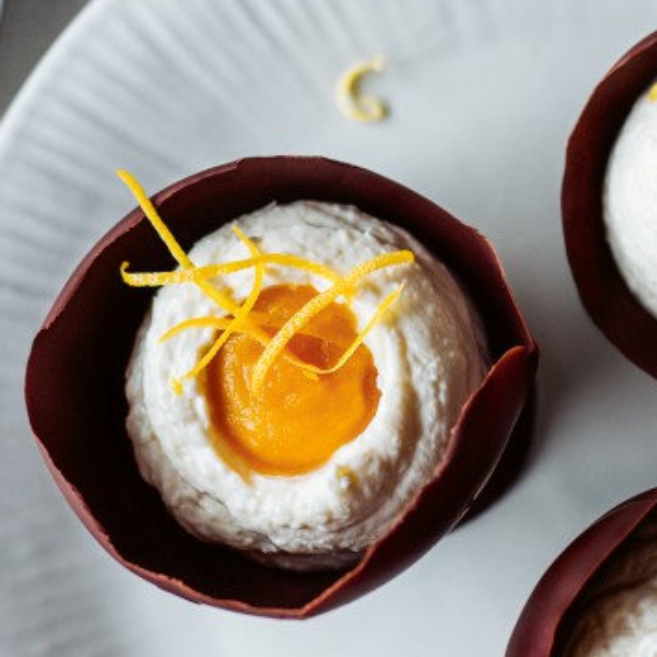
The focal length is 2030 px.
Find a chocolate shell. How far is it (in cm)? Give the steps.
Position in the image: (108, 347)
Edge pixels: (30, 417), (533, 361)
Size in pixels = √((533 − 30)² + (417 − 361)²) = 506 px
Real size ≈ 8.3 cm
Depth = focal length × real size ÷ size in pixels = 2030 × 8.3 ÷ 506 = 33.3 cm
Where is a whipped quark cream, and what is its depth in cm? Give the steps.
Position in the image: (363, 465)
Edge pixels: (185, 524), (437, 261)
Size in pixels = √((437 − 185)² + (524 − 261)²) = 364 px
Real size ≈ 5.8 cm
Depth = focal length × real size ÷ size in pixels = 2030 × 5.8 ÷ 364 = 32.3 cm
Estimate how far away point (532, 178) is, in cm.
36.5
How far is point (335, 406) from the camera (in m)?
0.321
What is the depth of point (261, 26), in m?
0.364
